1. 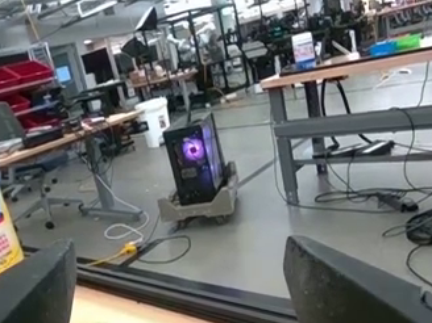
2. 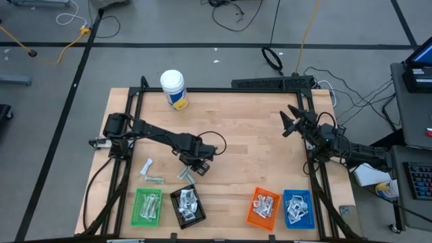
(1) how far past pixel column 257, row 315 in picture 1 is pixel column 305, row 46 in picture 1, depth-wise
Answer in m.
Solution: 1.76m
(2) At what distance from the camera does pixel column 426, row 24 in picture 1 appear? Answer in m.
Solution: 4.33m
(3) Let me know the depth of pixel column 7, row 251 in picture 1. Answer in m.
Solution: 0.51m
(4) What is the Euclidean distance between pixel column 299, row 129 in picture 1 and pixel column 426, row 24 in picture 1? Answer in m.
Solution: 2.57m
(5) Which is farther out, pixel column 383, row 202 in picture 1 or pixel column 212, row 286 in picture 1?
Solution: Pixel column 383, row 202 in picture 1
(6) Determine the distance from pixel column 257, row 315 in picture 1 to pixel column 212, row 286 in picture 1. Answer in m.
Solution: 0.07m
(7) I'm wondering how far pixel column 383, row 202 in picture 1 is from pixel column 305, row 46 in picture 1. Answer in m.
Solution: 1.00m
